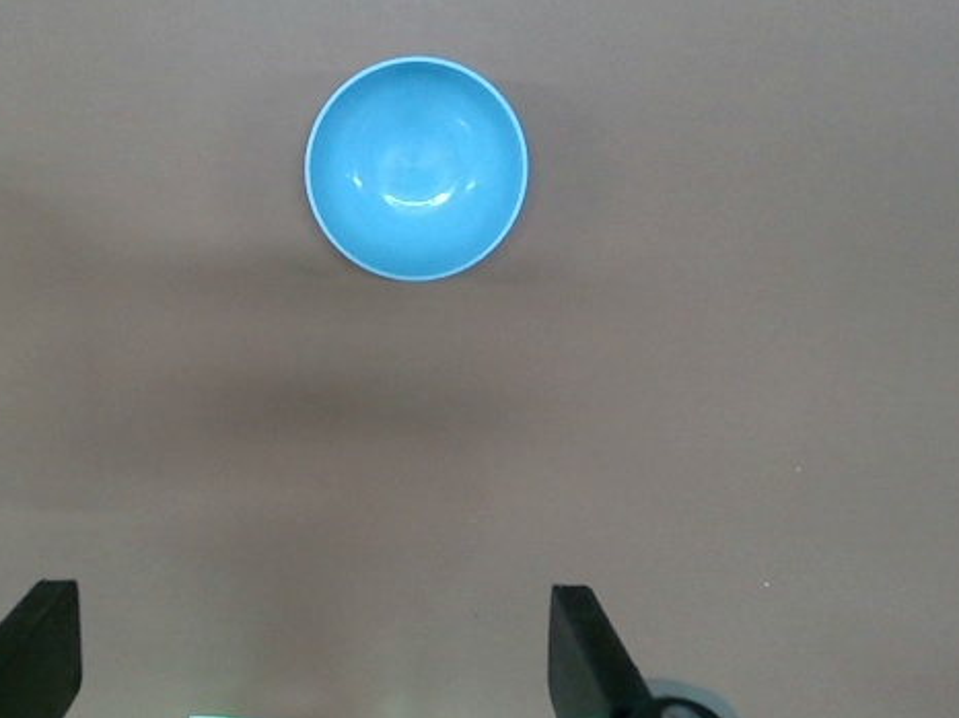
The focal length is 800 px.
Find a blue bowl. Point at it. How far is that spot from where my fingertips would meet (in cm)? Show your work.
Where the fingertips would meet: pixel (318, 602), depth ≈ 16.4 cm
Blue bowl: pixel (414, 169), depth ≈ 52.6 cm
Forward = object depth - fingertip depth = 52.6 - 16.4 = 36.2 cm
Right of the fingertips ≈ 4.1 cm
Down from the fingertips ≈ -14.9 cm
Distance = sqrt(forward^2 + right^2 + down^2) = sqrt(36.2^2 + 4.1^2 + (-14.9)^2) = 39.4 cm
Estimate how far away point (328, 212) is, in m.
0.51
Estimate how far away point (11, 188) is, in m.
0.54
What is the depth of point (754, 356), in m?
0.56
